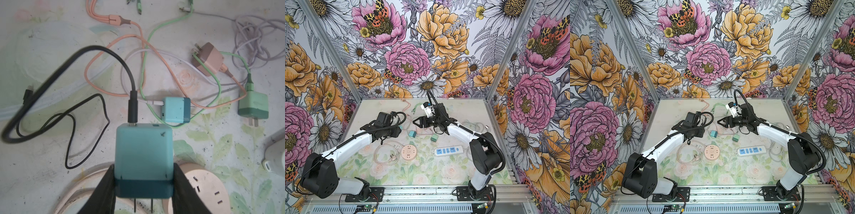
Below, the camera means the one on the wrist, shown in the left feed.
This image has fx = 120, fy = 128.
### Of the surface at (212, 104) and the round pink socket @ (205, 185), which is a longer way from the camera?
the surface at (212, 104)

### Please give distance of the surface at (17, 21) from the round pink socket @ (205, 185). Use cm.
41.4 centimeters

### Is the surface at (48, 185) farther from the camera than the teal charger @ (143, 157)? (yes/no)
yes

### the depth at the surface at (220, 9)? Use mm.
269 millimeters

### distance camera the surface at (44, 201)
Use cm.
18.7 centimeters

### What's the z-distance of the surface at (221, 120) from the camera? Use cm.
23.6 centimeters

